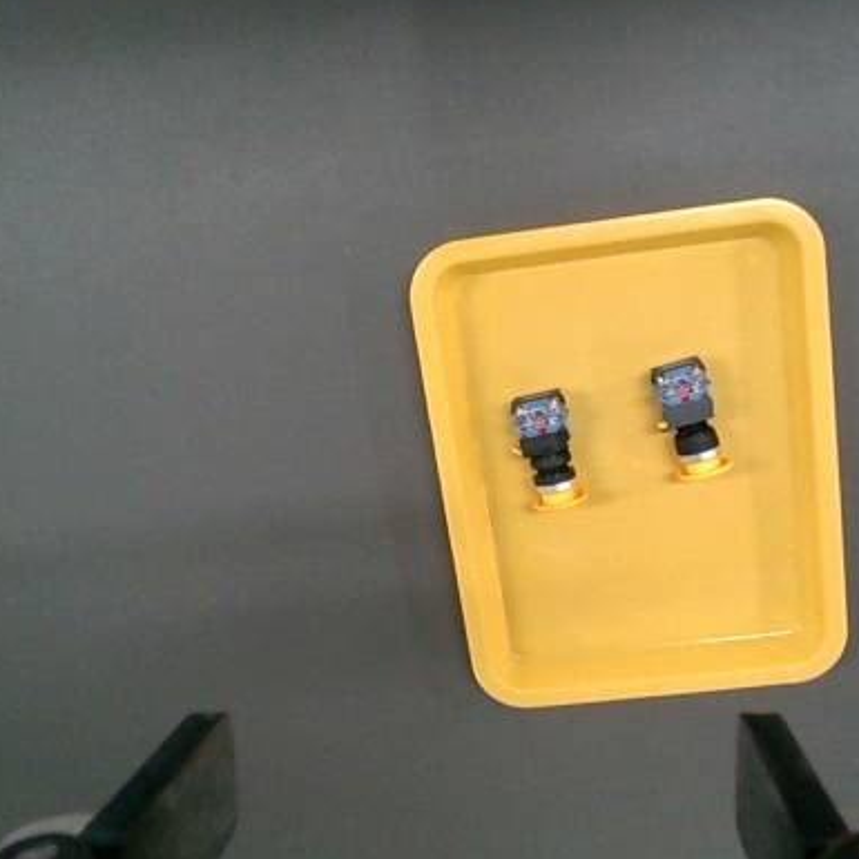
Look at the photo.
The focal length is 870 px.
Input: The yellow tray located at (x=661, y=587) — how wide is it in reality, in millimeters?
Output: about 264 mm
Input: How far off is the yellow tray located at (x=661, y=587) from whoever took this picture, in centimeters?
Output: about 62.7 cm
